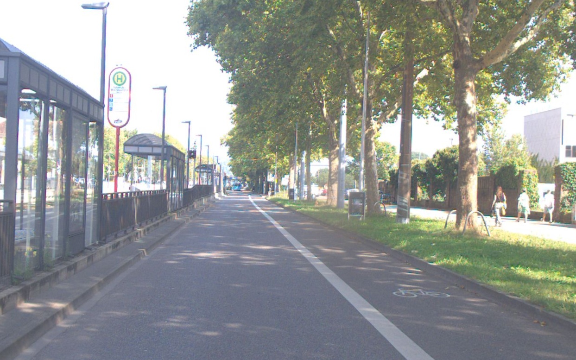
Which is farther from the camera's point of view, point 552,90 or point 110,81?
point 552,90

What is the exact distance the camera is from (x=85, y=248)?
1257 cm

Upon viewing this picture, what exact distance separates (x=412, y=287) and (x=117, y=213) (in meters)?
7.20

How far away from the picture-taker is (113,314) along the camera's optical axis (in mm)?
8694

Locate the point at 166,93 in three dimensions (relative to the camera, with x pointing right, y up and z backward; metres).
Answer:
(-4.60, 3.11, -28.04)

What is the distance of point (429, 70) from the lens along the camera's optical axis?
1400 inches

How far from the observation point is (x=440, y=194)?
60057 mm

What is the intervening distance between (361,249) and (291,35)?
23.1 meters

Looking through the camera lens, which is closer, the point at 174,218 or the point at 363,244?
the point at 363,244

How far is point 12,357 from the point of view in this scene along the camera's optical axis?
6314 millimetres

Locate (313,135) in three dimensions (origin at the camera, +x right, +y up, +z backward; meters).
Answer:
(2.46, 4.06, -71.67)

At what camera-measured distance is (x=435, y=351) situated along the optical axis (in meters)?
7.00

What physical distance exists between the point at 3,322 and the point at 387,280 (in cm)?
675

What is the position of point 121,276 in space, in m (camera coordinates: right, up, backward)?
(-2.74, -1.51, -12.18)

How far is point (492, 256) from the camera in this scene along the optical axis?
15358mm

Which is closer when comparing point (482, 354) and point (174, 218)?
point (482, 354)

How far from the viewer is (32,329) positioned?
707cm

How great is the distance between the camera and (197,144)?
50751 mm

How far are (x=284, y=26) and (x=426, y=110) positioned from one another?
19220mm

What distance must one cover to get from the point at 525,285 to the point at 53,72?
7.43 metres

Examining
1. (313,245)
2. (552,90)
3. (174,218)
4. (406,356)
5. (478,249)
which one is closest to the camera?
(406,356)

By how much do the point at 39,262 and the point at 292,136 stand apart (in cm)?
5590

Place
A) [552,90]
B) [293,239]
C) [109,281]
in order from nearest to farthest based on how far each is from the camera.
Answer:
[109,281] → [293,239] → [552,90]
